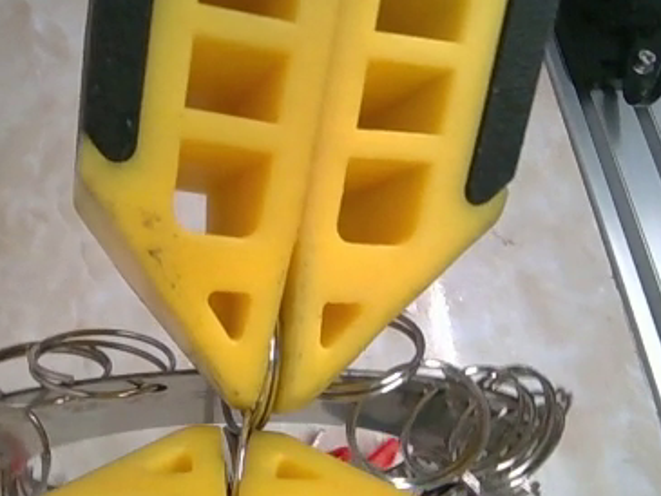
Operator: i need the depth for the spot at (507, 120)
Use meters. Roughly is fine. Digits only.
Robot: 0.09
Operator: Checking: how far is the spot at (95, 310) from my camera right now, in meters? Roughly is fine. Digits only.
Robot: 0.30
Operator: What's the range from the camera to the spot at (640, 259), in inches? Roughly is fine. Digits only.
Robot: 14
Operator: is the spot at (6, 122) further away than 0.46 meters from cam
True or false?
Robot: false
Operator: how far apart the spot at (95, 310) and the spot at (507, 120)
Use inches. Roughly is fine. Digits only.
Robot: 10
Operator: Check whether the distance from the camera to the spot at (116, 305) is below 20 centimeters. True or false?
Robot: false
